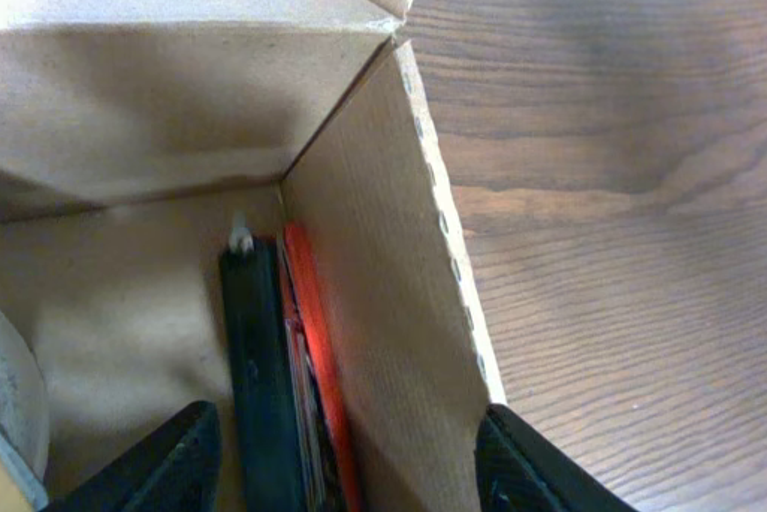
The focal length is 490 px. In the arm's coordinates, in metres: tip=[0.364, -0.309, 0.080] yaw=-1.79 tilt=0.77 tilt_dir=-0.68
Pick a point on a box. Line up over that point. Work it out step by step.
Box: at (91, 117)
Spot straight below the gripper: (259, 402)
Offset right in the image ≈ -0.052 m
Offset up in the image ≈ 0.065 m
Image right, in the arm's axes = (cos(yaw), sin(yaw)) = (cos(-1.79), sin(-1.79)) = (-0.217, -0.976)
Image up, in the arm's axes = (-sin(yaw), cos(yaw)) = (0.976, -0.217)
Move = offset right · image right + offset up · image up = -0.052 · (-0.217, -0.976) + 0.065 · (0.976, -0.217) = (0.075, 0.037) m
Goal = tip + move = (0.364, -0.309) + (0.075, 0.037) = (0.439, -0.272) m
Distance to move = √(0.075² + 0.037²) = 0.084 m
Lined up before the move (within 0.02 m)? 0.084 ≥ 0.02, so no
